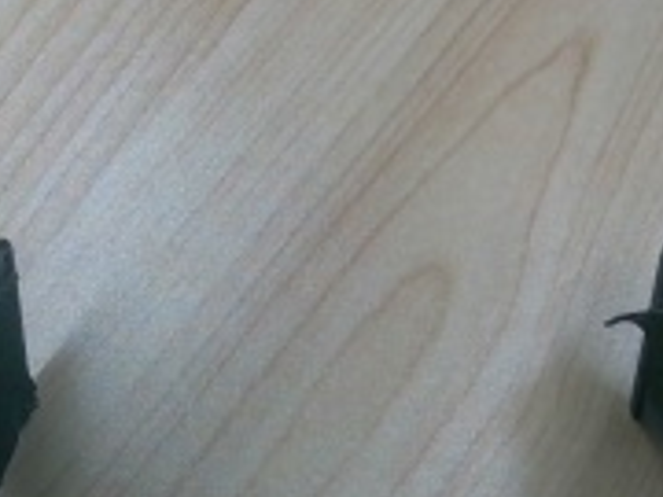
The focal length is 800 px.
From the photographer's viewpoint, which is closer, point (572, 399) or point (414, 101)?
point (572, 399)

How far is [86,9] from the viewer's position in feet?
0.426

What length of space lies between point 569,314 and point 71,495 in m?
0.068

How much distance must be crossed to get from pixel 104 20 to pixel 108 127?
0.84 inches

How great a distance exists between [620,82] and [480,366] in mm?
54

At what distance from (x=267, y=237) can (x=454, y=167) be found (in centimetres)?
3.0

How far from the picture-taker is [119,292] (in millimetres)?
106

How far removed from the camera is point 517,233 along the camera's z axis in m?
0.115

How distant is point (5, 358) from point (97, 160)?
0.041 meters

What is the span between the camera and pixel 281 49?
12.8 cm

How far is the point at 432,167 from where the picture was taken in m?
0.119

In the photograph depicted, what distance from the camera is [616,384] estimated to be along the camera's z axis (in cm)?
10.5

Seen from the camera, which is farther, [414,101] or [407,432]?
[414,101]

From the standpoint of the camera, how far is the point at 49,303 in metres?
0.105

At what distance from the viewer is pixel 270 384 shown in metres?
0.101

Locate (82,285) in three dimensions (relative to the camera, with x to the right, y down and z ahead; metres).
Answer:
(-0.034, 0.005, 0.106)

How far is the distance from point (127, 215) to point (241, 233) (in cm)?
1.6

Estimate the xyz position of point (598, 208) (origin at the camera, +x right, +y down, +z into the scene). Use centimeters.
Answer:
(3.8, -0.6, 11.8)

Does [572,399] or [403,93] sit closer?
[572,399]

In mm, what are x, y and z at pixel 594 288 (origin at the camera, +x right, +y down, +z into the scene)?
(35, 6, 111)

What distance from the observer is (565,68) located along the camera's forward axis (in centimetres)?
13.0
